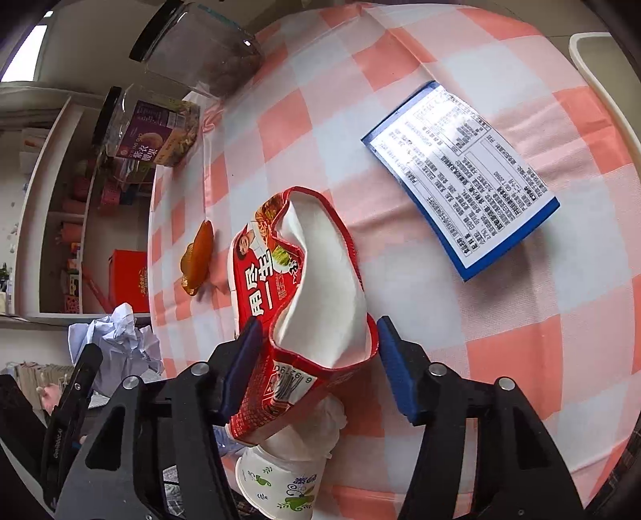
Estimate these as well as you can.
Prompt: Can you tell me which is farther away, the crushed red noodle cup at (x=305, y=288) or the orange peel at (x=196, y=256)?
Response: orange peel

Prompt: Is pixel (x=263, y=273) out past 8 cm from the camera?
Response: yes

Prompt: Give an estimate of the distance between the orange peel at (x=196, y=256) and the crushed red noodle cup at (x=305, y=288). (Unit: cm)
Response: 16.8

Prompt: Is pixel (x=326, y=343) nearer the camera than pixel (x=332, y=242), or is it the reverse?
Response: pixel (x=326, y=343)

